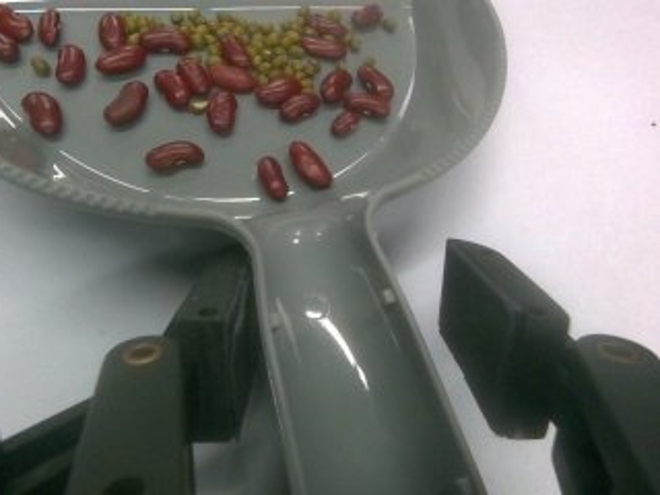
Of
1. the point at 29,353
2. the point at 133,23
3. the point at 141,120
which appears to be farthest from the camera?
the point at 133,23

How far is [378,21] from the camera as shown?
0.557ft

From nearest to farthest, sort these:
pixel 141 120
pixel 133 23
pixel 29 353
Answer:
pixel 29 353 → pixel 141 120 → pixel 133 23

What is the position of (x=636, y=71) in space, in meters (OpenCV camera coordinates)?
(0.134, -0.077, 0.201)

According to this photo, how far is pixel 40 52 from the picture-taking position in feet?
0.420

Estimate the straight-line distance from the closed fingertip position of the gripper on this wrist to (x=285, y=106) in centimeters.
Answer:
6.0

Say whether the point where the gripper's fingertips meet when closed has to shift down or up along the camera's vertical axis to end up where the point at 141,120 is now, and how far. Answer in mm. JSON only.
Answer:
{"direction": "up", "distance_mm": 43}

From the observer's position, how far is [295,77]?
150mm

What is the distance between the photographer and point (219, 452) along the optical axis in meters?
0.090

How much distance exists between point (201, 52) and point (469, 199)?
10.3cm

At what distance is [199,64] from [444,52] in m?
0.079

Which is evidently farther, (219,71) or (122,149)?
(219,71)

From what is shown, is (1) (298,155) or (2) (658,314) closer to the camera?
(1) (298,155)

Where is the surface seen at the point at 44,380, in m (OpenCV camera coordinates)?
(-0.066, 0.031, 0.100)

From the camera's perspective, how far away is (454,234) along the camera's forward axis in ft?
0.467

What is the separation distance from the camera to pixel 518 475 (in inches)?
4.46

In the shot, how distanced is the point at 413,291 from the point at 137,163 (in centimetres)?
8.3

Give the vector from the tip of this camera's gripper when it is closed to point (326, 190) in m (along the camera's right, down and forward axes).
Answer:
(-0.005, -0.023, 0.010)

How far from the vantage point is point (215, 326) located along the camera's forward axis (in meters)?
0.068

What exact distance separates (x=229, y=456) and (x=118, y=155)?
0.078 metres

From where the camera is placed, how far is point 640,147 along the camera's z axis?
0.179 metres

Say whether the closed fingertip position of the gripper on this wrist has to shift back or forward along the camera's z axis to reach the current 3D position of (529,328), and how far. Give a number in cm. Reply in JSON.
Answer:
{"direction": "back", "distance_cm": 4.3}

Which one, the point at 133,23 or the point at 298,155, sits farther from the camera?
the point at 133,23

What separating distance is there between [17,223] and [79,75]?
0.151ft

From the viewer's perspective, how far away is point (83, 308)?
4.28 inches

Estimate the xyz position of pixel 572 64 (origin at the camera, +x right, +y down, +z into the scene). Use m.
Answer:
(0.103, -0.078, 0.194)

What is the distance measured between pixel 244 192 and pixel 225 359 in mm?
58
